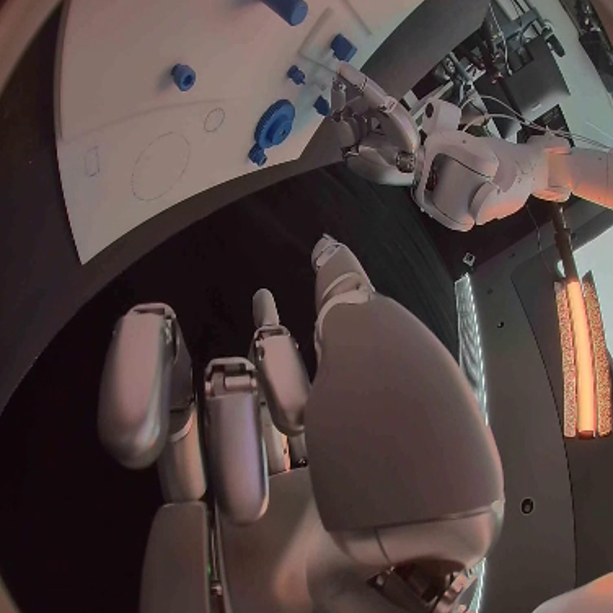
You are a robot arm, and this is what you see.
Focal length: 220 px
What is the distance between the camera and the surface at [501, 248]? Use meters.
=> Somewhere near 2.0m.
Camera-to-surface at [498, 287] range? Use meters.
=> The depth is 1.7m.
Range to the surface at [452, 281]? Use meters.
=> That's 2.3m.
Please report the distance between the lens and the surface at [471, 271]. Use meters.
=> Estimated at 2.2m.
Is the surface at [279, 113] nearer the camera than the surface at [519, 250] is?
=> Yes
What distance is the surface at [191, 168] from the camera at? Use meters.
=> It's about 0.2m away.
Tell me the distance between the surface at [519, 250] and the surface at [191, 168]. Use meters.
=> Close to 3.0m.
